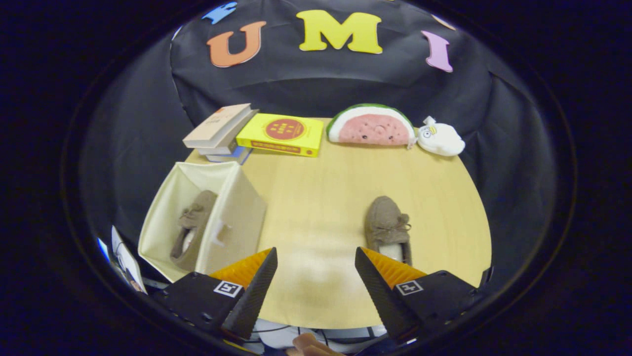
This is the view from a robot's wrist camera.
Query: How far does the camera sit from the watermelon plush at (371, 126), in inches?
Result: 17.5 inches.
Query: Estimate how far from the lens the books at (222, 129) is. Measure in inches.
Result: 17.1 inches.
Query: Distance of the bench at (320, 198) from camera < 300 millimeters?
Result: No.
